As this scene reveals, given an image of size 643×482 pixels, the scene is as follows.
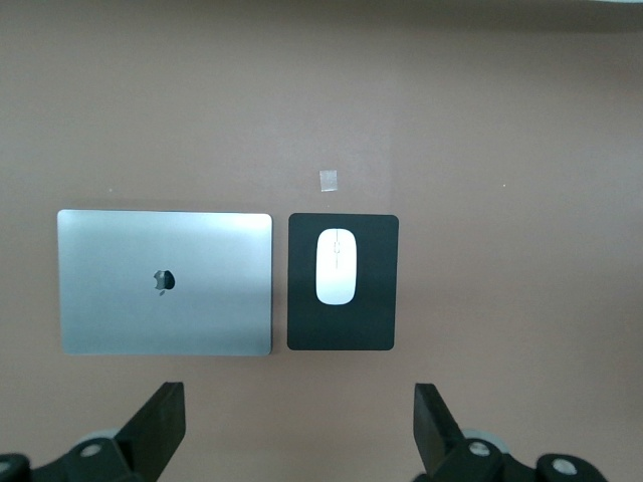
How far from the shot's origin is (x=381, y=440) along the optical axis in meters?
0.608

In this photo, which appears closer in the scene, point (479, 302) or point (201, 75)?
point (201, 75)

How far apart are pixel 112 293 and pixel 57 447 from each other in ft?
0.839

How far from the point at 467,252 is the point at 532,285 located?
11.8 centimetres

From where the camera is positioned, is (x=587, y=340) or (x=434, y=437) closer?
(x=434, y=437)

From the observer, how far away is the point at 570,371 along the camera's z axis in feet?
2.016

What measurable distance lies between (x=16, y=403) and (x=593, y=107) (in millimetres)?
974

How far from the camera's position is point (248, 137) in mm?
564

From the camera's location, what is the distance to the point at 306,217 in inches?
22.66

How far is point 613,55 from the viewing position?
1.904 ft

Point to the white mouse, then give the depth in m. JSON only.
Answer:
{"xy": [337, 267], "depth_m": 0.583}

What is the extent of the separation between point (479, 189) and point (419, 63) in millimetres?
206

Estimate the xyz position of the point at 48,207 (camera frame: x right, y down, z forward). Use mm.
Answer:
(-398, -55, 557)

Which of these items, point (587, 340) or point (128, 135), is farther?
point (587, 340)

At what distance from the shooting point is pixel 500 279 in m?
0.598

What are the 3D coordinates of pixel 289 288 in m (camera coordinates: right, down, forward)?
(-0.052, 0.065, 0.583)

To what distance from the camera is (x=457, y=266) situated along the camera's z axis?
593 millimetres

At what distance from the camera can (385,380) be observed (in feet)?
1.972

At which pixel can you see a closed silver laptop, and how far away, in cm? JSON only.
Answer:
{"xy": [166, 282], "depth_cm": 56.1}
